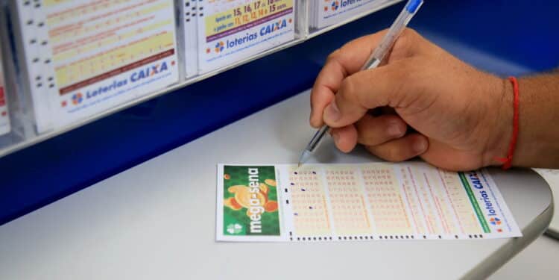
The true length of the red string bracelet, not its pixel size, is 6 cm.
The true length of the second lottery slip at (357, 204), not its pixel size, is 18 cm.
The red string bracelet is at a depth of 63 cm.
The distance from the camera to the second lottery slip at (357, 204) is 60 cm.
